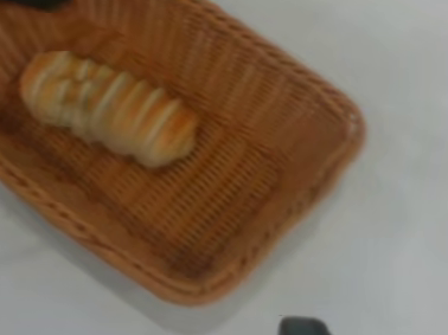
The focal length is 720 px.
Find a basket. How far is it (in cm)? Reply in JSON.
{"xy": [185, 227], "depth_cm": 56.1}
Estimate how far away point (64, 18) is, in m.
0.618
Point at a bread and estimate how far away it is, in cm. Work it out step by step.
Location: (109, 107)
Endpoints: (24, 72), (194, 143)
Span in pixels = √((194 - 24)² + (143 - 72)²) = 184 px
Physical span ≈ 14.5 cm
Depth = focal length · physical span / span in pixels = 720 · 14.5 / 184 = 56.7 cm
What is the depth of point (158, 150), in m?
0.548
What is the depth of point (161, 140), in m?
0.547
